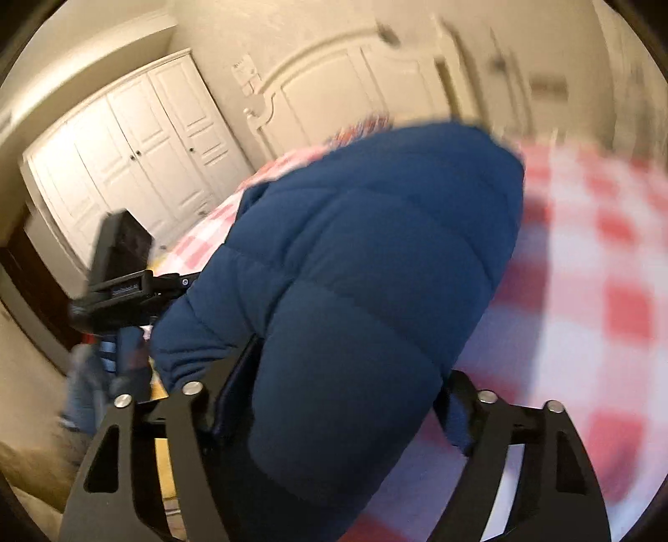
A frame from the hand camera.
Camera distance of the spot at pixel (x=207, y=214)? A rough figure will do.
~2.0 m.
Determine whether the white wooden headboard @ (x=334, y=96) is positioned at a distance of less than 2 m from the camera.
Yes.
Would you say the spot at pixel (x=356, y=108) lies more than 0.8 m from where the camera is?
Yes.
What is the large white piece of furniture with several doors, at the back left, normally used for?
Storing clothes and belongings
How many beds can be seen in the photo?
There is one bed.
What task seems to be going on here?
Handling a quilted blue fabric item by a bed
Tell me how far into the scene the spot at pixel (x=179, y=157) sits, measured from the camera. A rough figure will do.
~1.7 m.
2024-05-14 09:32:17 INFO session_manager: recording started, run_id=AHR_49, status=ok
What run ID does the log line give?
The run ID is AHR_49.
